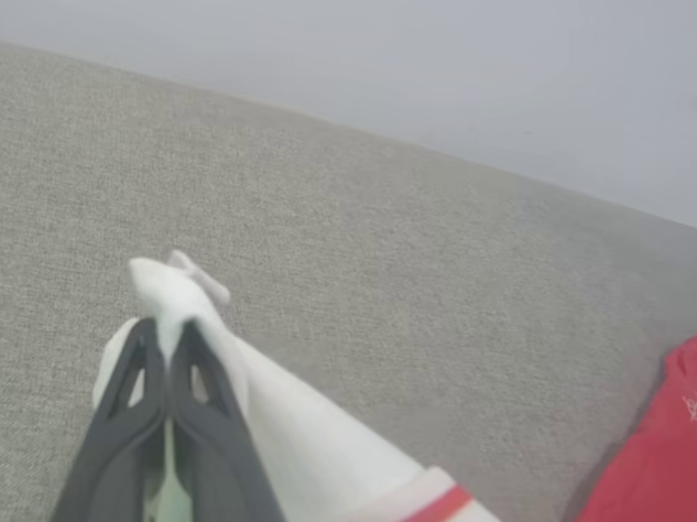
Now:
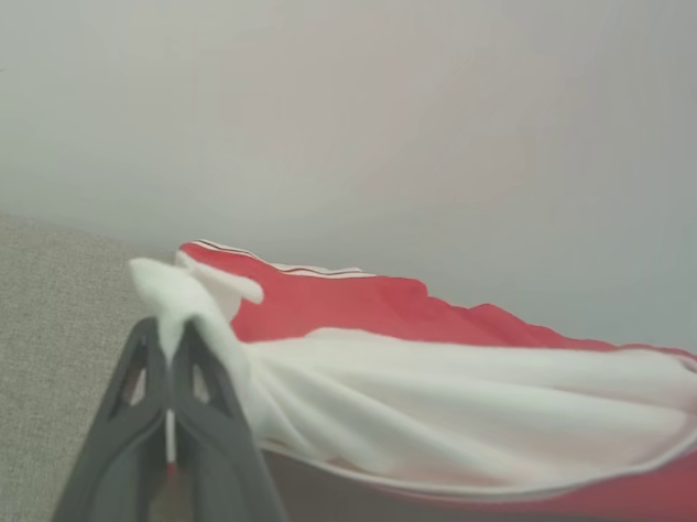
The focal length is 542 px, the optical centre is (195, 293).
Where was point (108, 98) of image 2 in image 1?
out of view
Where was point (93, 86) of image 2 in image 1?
out of view
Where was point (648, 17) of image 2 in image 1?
out of view
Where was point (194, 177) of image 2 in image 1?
out of view
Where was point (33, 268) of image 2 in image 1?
out of view
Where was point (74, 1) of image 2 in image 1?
out of view
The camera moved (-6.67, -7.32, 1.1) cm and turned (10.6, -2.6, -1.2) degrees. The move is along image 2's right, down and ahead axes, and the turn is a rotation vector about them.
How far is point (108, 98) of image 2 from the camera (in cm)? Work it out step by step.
Same point in image 1: out of view, so can't triangulate
Depth by eye: about 47.5 cm
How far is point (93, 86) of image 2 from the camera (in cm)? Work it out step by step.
Same point in image 1: out of view, so can't triangulate
Depth by eye: about 46.9 cm
